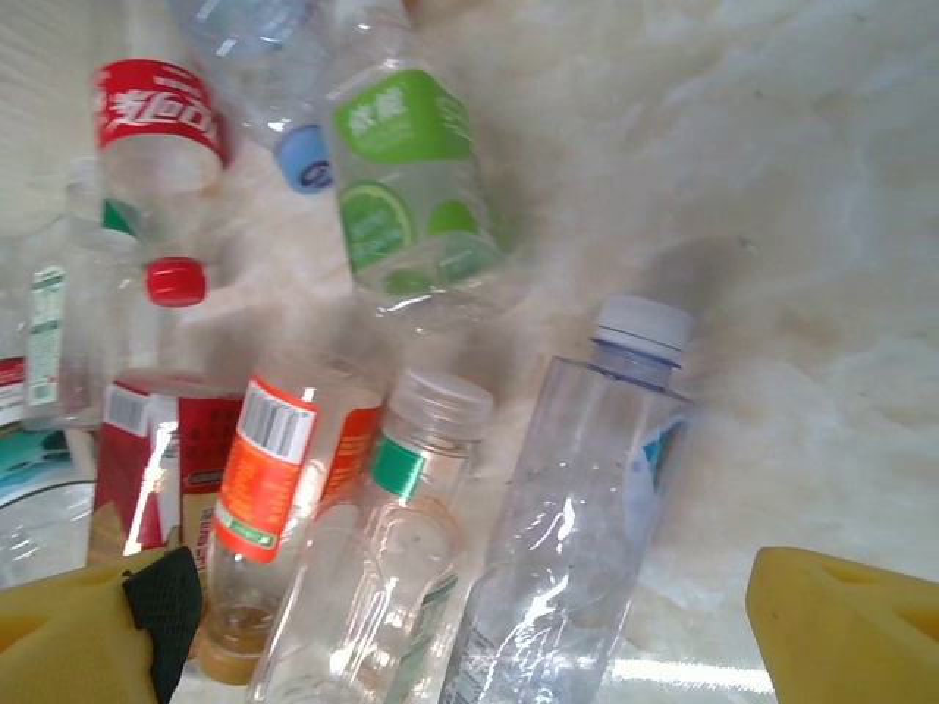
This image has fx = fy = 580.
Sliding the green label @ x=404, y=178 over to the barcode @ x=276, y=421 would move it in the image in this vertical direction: down.
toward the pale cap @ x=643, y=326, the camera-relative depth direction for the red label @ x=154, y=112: closer
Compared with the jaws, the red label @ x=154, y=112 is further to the left in the image.
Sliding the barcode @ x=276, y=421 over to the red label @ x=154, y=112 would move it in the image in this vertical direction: up.
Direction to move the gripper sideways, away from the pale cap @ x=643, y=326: left.
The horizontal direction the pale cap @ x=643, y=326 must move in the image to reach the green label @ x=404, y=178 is left.
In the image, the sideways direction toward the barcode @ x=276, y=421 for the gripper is left.
